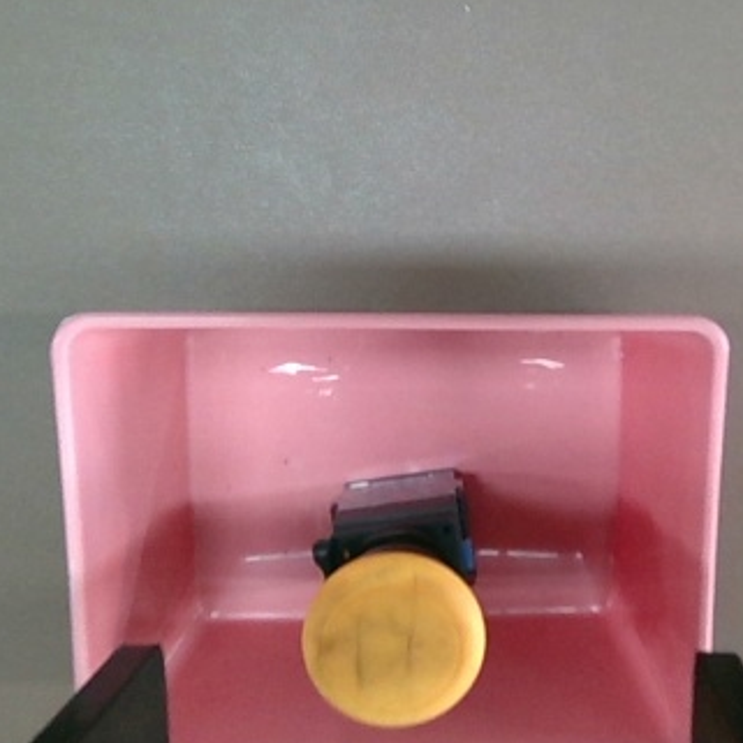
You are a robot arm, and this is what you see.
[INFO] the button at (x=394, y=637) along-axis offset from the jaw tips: 1.0 inches
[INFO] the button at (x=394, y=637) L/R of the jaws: left
